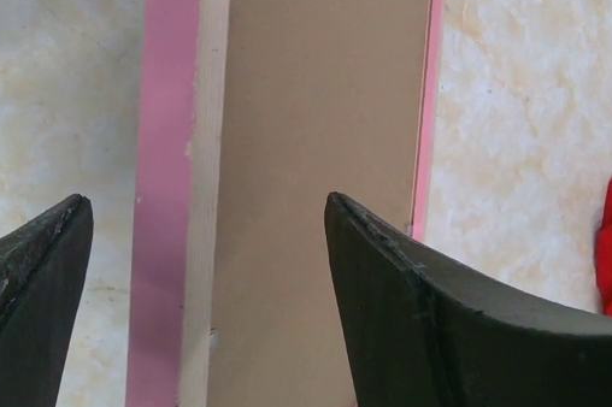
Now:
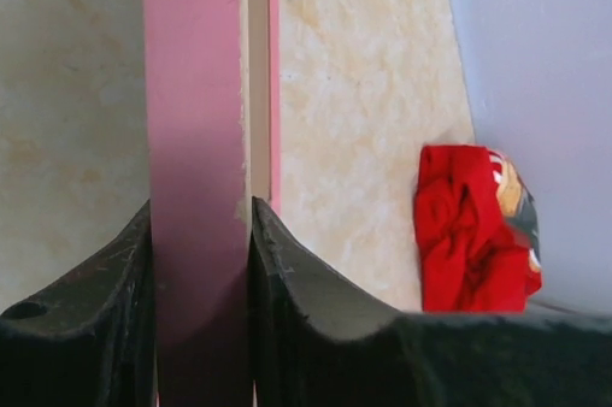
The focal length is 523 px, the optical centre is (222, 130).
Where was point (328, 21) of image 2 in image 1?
[492, 30]
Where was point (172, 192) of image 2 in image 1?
moved
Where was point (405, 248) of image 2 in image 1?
[581, 291]
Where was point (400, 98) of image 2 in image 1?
[583, 118]
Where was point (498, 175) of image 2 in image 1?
out of view
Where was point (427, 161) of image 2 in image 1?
out of view
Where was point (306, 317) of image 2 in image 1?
on the gripper
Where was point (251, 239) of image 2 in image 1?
on the gripper
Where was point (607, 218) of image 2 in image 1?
out of view
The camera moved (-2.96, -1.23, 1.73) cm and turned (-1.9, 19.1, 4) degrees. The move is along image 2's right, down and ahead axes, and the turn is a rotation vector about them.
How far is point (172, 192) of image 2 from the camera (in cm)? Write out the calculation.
Same point in image 1: it moved, so can't triangulate
Depth ≈ 10.4 cm
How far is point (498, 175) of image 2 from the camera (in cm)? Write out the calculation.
Same point in image 1: out of view, so can't triangulate
Depth ≈ 64.1 cm
